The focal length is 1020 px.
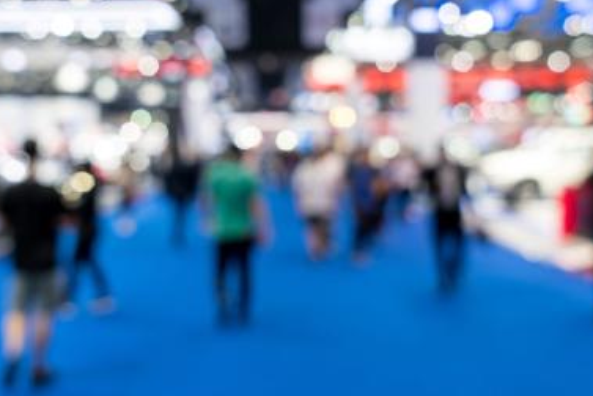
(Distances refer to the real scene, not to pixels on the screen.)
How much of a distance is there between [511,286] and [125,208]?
13.0 m

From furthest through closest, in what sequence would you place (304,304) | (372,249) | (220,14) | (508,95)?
(508,95)
(220,14)
(372,249)
(304,304)

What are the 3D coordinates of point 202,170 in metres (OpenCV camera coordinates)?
(-2.05, -0.60, 22.18)

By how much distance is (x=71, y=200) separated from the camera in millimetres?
9882

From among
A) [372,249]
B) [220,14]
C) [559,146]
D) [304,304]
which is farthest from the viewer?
[559,146]

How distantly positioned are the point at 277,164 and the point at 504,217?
23988mm

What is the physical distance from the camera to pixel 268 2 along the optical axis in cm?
3498

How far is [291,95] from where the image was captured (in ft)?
156

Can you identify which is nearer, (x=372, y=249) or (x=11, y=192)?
(x=11, y=192)

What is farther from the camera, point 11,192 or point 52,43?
point 52,43

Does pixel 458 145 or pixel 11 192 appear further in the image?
pixel 458 145

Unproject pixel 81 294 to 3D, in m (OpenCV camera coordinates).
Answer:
(-2.26, 1.01, 10.74)

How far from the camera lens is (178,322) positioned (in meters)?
8.91

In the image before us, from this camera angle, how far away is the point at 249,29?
1448 inches

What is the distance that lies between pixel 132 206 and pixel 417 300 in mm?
17382

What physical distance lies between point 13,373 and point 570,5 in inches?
583

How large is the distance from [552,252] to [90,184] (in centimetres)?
860

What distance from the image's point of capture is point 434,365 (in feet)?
23.7

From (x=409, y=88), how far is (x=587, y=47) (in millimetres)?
20611

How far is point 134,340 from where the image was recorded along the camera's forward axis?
8.13 meters

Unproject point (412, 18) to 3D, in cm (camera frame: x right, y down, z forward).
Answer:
(253, -391, 2217)

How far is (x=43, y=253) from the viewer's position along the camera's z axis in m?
6.38

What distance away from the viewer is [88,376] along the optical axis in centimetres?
681
